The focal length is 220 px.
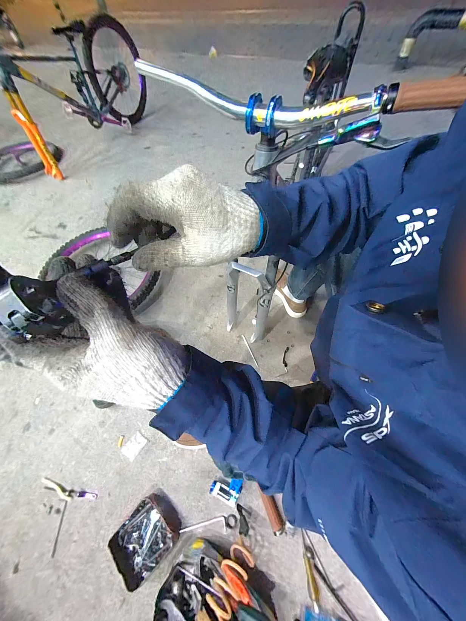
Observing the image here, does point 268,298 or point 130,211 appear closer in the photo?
point 130,211

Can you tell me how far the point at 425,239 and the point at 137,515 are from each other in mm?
976

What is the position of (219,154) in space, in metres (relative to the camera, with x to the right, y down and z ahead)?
(-0.103, -1.229, 1.716)

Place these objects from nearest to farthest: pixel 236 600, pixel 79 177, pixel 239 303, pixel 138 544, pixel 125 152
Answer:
pixel 236 600 → pixel 138 544 → pixel 239 303 → pixel 79 177 → pixel 125 152

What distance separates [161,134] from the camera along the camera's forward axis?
1961mm

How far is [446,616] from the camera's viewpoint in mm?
118

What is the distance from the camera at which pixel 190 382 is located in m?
0.189

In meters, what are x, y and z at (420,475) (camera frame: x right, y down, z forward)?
(0.143, 0.126, 0.166)

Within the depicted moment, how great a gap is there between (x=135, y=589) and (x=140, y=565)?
49mm

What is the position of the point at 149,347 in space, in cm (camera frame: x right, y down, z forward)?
(-7.0, 3.1, 18.1)

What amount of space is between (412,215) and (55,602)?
46.75 inches

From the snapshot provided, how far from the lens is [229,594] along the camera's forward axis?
56.9 centimetres

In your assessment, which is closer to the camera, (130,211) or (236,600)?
(130,211)

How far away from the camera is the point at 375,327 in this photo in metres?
0.248

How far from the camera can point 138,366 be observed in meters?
0.177

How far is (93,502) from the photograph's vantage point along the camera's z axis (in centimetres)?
71.1

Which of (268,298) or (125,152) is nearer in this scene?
(268,298)

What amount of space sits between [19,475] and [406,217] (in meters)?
1.253

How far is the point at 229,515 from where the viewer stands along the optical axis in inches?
27.20

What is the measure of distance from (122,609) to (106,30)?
3.144 metres

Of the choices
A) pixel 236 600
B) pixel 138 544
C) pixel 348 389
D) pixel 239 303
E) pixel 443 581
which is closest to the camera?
pixel 443 581

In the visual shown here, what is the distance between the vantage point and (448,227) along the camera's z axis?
205mm

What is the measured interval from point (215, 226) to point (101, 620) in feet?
3.394
